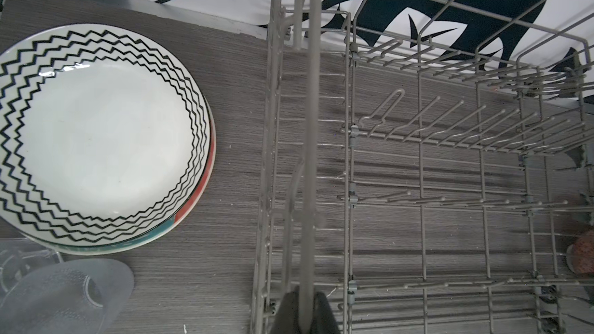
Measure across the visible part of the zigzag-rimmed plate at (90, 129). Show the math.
Physical span ≈ 20.4 cm
Opposite edges: (90, 24), (90, 248)
Span in the image = 248 - 24 = 224 px
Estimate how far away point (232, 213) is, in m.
0.297
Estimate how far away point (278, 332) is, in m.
0.067
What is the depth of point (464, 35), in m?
0.360
